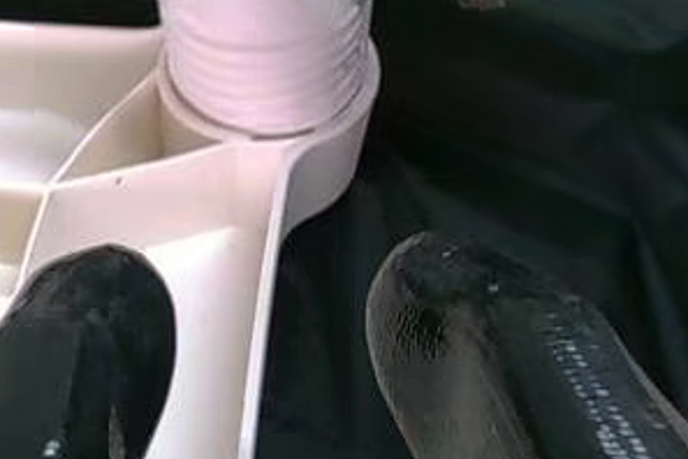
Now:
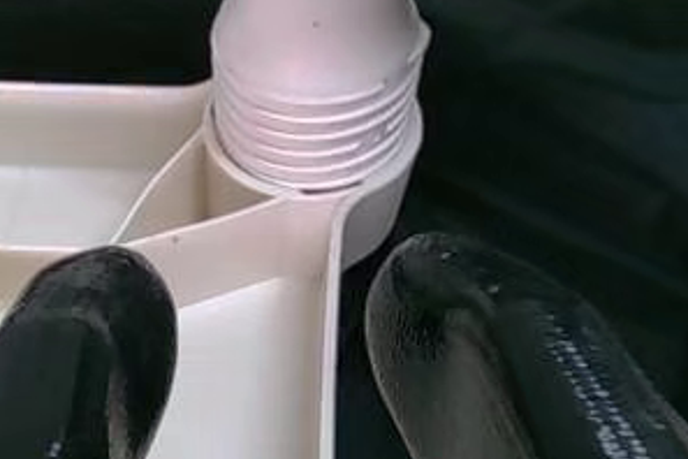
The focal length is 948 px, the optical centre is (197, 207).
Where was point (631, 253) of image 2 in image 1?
[566, 174]
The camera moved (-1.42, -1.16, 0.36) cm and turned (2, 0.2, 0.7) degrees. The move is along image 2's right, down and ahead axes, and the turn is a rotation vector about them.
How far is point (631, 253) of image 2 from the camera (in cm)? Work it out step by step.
In image 1: (566, 174)
Lens distortion: small
Corrected for the turn = (566, 174) rotated by (-2, -0.2, -0.7) degrees = (562, 203)
Shift in x = 562 - 631 = -69 px
Pixels from centre = 562 - 197 = 365 px
Depth = (focal length * move right - pixels from centre * move ahead) / shift = (948 * (-1.42) - 365 * 0.36) / (-69) = (-1346.16 - 131.4) / (-69) = -1477.56 / (-69) = 21.4 cm
